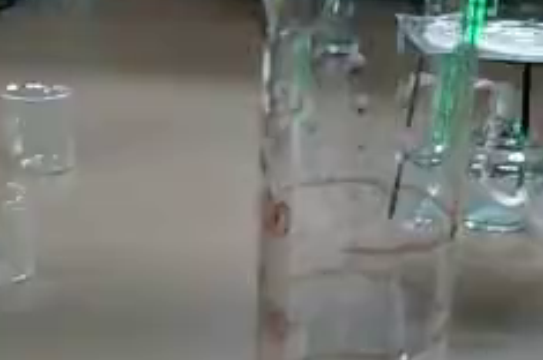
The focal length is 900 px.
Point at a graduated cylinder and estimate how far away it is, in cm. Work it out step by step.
Position in the image: (356, 261)
Edge pixels: (260, 236), (457, 241)
Span in the image = sqrt((457 - 260)^2 + (241 - 236)^2) = 197 px
Actual span ≈ 3.1 cm
Distance = focal length * actual span / span in the image = 900 * 3.1 / 197 = 14.2 cm
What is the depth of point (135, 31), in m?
1.203
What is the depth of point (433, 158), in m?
0.137
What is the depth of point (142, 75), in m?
0.967
